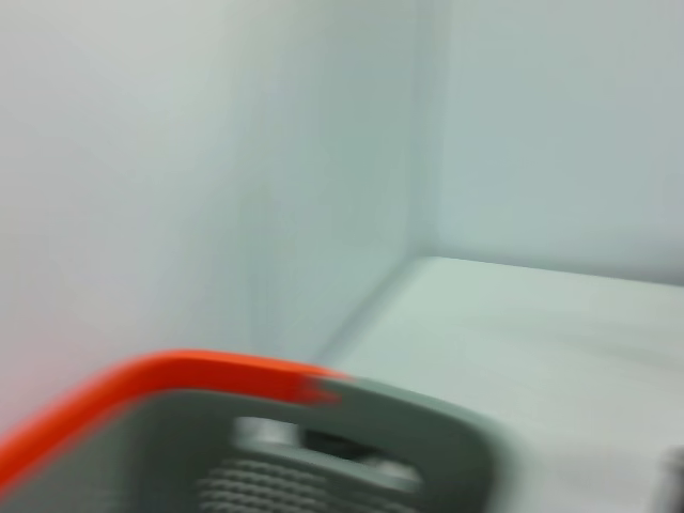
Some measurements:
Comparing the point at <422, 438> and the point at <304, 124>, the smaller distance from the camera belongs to the point at <422, 438>.
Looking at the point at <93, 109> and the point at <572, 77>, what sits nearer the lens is the point at <93, 109>.
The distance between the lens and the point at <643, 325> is 71 cm.
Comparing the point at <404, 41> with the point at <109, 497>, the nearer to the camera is the point at <109, 497>.
